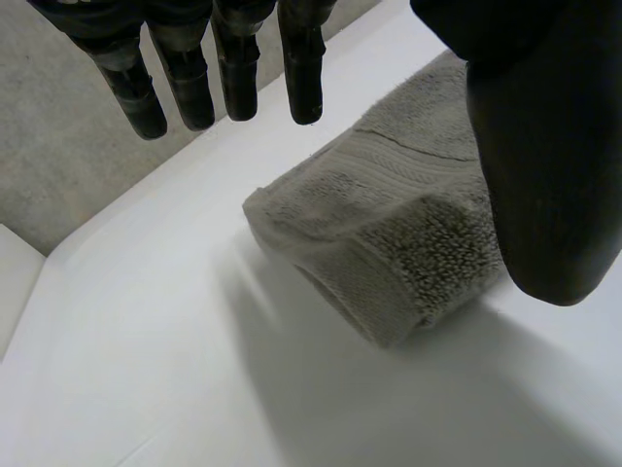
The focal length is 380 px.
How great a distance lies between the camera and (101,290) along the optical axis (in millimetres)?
374

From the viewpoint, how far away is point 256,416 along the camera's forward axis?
18.1 cm

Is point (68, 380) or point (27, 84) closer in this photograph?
point (68, 380)

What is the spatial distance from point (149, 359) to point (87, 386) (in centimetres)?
5.7

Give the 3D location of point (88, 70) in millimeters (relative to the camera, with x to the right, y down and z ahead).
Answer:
(-329, -246, 558)

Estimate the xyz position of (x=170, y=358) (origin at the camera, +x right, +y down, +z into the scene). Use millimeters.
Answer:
(-92, 79, 246)

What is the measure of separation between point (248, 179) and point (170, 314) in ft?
0.549

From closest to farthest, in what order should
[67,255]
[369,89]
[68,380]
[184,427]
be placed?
1. [184,427]
2. [68,380]
3. [369,89]
4. [67,255]

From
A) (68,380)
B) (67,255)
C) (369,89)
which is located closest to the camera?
(68,380)

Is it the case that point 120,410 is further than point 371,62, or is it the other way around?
point 371,62

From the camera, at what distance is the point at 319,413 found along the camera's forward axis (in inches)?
6.58

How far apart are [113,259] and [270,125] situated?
0.814ft

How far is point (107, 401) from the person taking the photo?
247 mm

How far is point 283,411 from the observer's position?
17.7 centimetres

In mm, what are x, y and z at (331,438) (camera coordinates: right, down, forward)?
(8, 83, 157)

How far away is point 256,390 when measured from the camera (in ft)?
0.632

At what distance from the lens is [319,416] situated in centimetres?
16.6

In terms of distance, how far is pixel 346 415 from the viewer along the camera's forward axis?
0.527ft

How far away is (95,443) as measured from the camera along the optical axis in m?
0.223

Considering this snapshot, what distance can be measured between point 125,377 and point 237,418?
113 mm

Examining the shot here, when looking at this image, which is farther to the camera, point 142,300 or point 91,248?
point 91,248

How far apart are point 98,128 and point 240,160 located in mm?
293

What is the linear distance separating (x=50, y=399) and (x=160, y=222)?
20.4 centimetres
